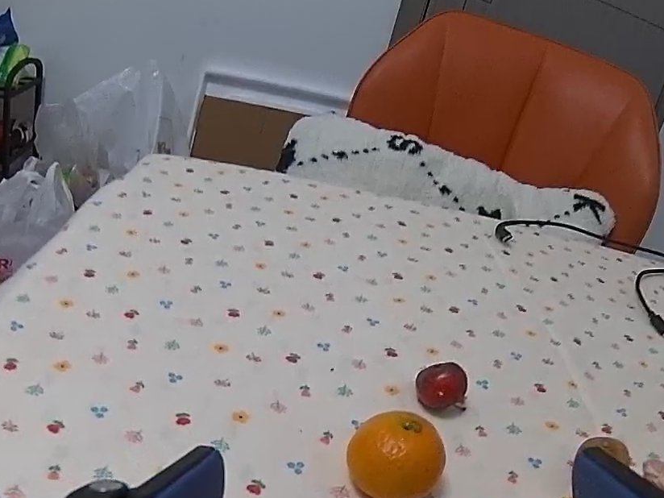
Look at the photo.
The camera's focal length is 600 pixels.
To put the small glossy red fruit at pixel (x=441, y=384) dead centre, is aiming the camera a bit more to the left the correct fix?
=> no
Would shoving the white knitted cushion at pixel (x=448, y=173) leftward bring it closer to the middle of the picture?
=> yes
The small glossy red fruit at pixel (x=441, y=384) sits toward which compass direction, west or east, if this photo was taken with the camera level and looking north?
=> east
